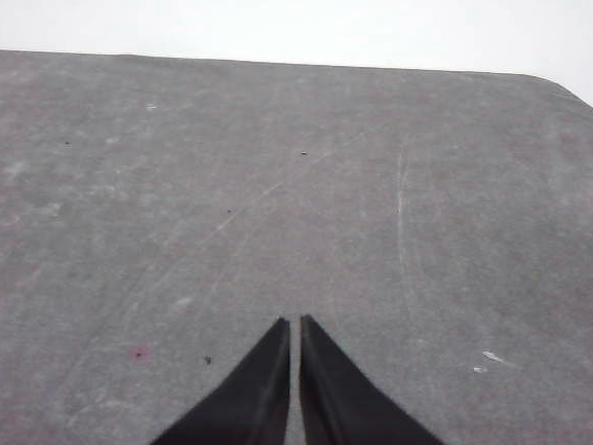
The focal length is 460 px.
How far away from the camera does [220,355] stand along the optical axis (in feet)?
0.821

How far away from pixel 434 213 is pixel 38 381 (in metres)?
0.293

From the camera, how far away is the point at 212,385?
0.234 m

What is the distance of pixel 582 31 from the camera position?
642mm

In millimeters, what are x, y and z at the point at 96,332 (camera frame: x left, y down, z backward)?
(111, 61, -258)

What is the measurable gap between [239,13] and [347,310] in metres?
0.497

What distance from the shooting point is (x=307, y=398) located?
0.336ft

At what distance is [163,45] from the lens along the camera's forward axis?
0.656m

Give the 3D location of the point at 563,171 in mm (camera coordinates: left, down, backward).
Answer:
(-254, -49, -445)

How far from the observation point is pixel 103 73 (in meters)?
0.602

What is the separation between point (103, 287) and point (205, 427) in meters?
0.237

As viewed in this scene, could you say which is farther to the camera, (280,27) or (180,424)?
(280,27)

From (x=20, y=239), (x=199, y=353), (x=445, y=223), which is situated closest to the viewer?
(x=199, y=353)

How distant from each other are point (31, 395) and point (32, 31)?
59.4 centimetres

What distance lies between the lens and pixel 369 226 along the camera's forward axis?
13.96 inches

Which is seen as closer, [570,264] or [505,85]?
[570,264]

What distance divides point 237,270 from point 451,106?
392 millimetres

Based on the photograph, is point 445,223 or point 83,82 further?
point 83,82

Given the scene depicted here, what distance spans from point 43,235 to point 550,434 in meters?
0.327

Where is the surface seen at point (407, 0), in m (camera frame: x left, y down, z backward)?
(-0.148, -0.296, -0.623)

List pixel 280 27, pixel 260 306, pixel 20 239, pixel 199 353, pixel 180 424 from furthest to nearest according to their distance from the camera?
pixel 280 27 → pixel 20 239 → pixel 260 306 → pixel 199 353 → pixel 180 424

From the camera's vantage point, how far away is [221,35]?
0.648 metres

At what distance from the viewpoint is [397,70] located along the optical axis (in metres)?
0.680
